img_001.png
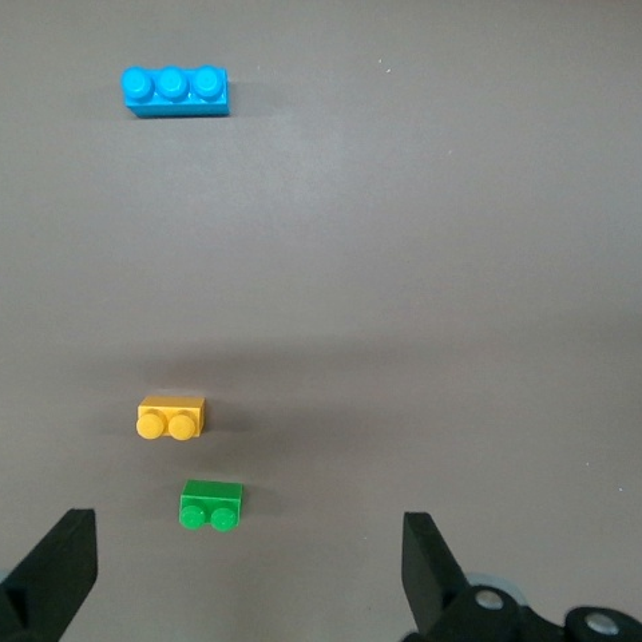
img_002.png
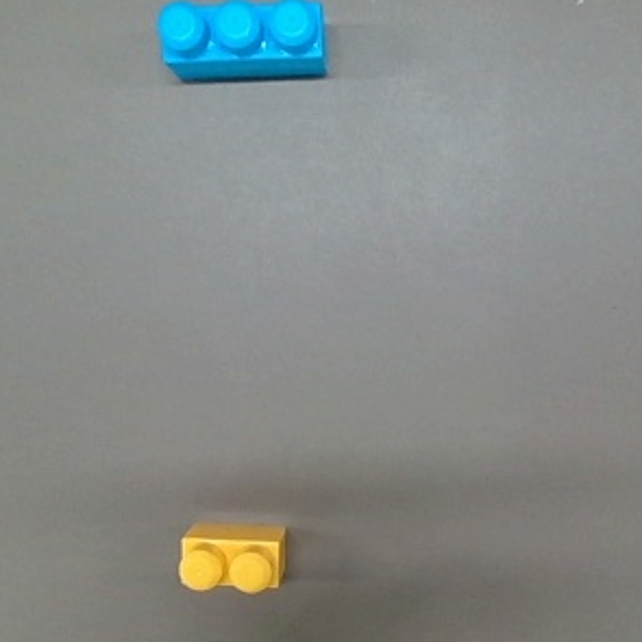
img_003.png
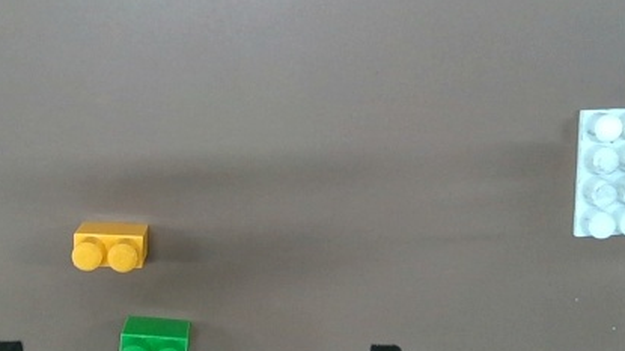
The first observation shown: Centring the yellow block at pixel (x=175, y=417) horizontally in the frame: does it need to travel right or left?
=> right
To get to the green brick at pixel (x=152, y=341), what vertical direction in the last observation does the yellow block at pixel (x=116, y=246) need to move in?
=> down
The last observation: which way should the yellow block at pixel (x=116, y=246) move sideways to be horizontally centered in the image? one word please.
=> right
